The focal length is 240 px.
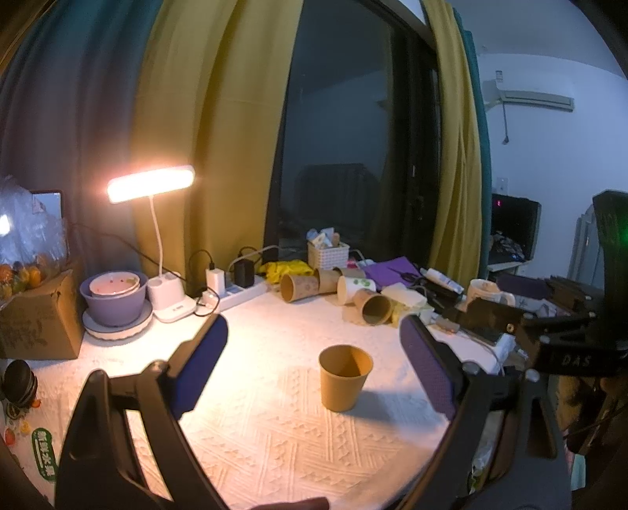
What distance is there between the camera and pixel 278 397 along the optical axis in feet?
0.968

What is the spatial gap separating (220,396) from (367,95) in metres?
1.208

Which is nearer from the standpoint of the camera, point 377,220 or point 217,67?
point 217,67

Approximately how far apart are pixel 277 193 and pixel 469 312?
628 mm

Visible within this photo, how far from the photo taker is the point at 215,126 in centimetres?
45.5

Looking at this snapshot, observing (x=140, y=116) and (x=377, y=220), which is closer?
(x=140, y=116)

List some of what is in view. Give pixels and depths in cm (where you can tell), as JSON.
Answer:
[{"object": "brown paper cup", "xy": [344, 377]}, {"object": "white tablecloth", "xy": [275, 439], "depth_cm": 22.2}]

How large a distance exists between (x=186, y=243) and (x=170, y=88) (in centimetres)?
35.7

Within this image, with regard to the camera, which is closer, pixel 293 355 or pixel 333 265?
pixel 293 355

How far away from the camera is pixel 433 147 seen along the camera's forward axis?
105.2 centimetres

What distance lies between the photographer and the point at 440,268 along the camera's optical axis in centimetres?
113.3

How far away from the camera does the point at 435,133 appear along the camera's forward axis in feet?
3.373

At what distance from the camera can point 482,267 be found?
40.11 inches

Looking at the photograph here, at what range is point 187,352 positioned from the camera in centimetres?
7.9

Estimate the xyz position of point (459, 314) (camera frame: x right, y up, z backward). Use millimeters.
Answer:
(361, -148, -495)

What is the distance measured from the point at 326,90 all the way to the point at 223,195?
0.581m

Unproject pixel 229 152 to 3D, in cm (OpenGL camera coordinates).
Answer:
(-18.9, 23.7, -50.0)

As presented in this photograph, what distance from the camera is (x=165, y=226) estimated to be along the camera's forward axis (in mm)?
453
